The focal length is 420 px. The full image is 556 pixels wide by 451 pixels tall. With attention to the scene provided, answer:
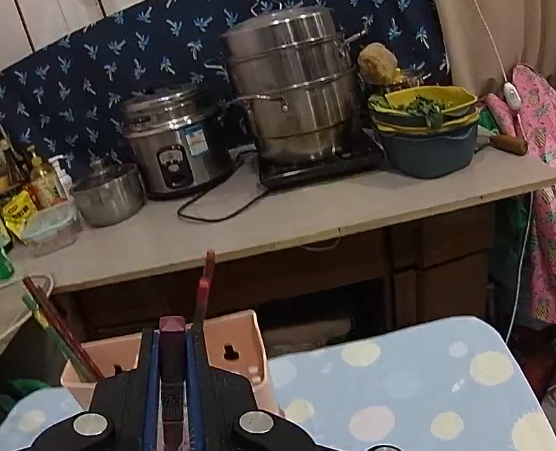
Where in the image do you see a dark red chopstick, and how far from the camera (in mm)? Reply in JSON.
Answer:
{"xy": [171, 346], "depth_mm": 114}

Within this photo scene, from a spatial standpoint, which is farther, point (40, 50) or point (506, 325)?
point (40, 50)

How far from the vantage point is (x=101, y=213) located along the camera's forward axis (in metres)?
0.984

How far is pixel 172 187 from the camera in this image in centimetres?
101.3

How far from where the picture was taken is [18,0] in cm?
109.3

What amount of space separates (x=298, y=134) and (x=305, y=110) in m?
0.056

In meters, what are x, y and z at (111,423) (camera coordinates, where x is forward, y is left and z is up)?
(0.071, 0.031, -0.039)

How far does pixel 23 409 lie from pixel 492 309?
1135mm

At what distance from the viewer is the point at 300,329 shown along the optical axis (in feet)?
4.043

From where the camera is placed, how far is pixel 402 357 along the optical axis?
474 mm

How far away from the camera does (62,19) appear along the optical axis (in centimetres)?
114.8

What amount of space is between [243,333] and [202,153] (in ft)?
2.292

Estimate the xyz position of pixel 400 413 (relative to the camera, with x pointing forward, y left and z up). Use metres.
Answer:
(0.402, -0.138, -0.191)

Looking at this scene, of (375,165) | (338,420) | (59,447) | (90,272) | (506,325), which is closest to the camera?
(59,447)

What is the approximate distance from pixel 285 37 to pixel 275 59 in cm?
5.1

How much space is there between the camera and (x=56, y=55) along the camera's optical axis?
1.104 metres

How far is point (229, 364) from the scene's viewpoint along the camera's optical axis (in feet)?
1.315

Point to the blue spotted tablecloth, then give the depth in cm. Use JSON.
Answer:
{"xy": [430, 414], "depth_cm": 38.9}

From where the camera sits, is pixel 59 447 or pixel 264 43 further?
pixel 264 43
